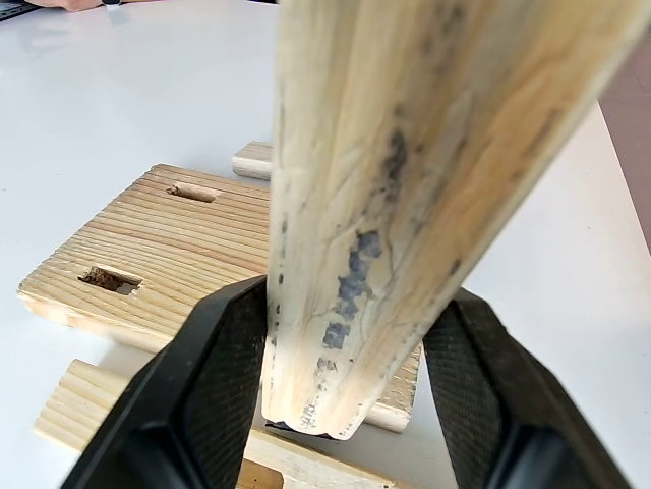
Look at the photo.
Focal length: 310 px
depth of the surface at (x=234, y=201) (millimetres)	220
the surface at (x=66, y=313)-the surface at (x=429, y=252) closer to camera	surface at (x=429, y=252)
range offset the surface at (x=165, y=277) behind the surface at (x=353, y=218) (millimetres)	113
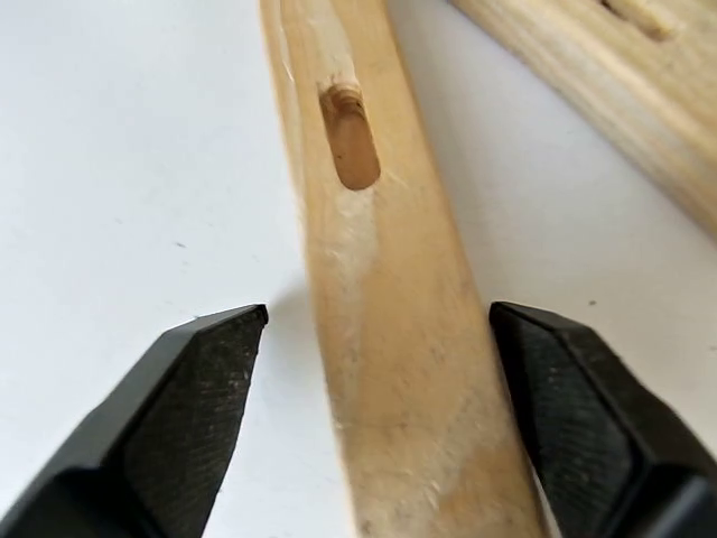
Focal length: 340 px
depth of the surface at (x=555, y=137) (millimetres)	116
the surface at (x=523, y=178)-the surface at (x=238, y=351) closer to camera	surface at (x=238, y=351)
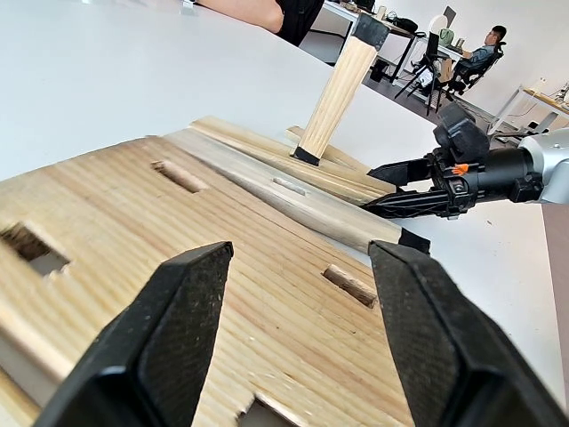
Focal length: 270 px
depth of the surface at (x=390, y=185) (millimetres)	296
the surface at (x=378, y=259)-the surface at (x=353, y=282) closer to camera	surface at (x=378, y=259)
